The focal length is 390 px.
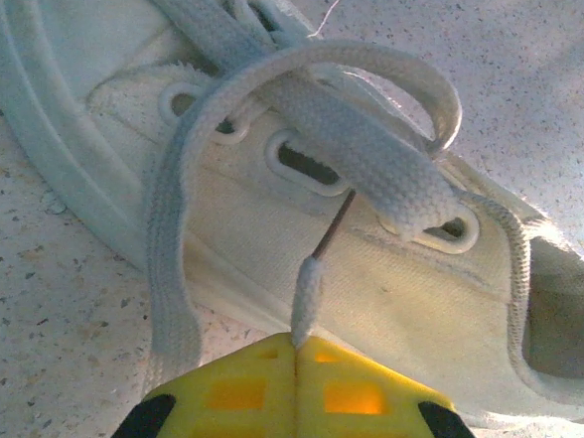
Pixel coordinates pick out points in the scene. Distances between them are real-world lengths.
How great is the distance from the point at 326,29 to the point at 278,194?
12.4 centimetres

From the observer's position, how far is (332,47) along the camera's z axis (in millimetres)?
87

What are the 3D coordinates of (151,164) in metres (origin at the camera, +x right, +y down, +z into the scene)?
(-0.037, -0.014, 0.101)

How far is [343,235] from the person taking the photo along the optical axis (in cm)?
10.1

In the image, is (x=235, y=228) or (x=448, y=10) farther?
(x=448, y=10)

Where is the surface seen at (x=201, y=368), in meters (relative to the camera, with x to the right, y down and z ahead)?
(-0.017, 0.028, 0.073)

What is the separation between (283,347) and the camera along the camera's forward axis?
0.271 feet

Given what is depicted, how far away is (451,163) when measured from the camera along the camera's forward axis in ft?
0.35

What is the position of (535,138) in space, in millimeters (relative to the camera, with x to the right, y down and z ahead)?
(166, -55, 261)

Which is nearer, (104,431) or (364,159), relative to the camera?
(364,159)

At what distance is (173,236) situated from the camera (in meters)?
0.10

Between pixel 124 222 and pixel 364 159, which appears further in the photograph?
pixel 124 222

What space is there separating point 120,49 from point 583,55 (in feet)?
1.19

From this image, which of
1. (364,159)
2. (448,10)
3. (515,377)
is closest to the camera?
(364,159)

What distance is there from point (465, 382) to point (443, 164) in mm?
63

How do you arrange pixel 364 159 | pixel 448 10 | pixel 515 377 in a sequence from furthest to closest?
1. pixel 448 10
2. pixel 515 377
3. pixel 364 159

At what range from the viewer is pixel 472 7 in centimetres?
25.1

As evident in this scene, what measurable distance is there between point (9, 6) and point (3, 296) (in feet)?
0.27

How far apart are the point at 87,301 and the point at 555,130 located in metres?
0.31

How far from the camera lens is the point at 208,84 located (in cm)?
10.0

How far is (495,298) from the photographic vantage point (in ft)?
0.30

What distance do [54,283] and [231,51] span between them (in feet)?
0.30

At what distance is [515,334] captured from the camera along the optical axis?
0.10 m
